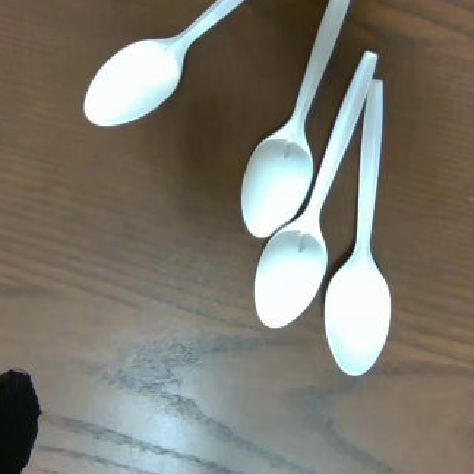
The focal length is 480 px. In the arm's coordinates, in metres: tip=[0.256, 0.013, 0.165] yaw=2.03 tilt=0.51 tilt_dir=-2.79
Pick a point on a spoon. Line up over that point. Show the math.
Spoon: pixel (293, 264)
Going straight down, the gripper lands at: (230, 303)
Error right in the picture ≈ 0.035 m
Error up in the picture ≈ 0.023 m
Picture right, in the arm's axes = (cos(yaw), sin(yaw)) = (cos(2.03), sin(2.03)) = (-0.443, 0.896)
Picture up, in the arm's axes = (-sin(yaw), cos(yaw)) = (-0.896, -0.443)
Move = error right · picture right + error up · picture up = 0.035 · (-0.443, 0.896) + 0.023 · (-0.896, -0.443) = (-0.036, 0.021) m
Target = tip + move = (0.256, 0.013) + (-0.036, 0.021) = (0.220, 0.034) m
Distance to move = √((-0.036)² + 0.021²) = 0.042 m
Lined up before the move (within 0.02 m)? 0.042 ≥ 0.02, so no
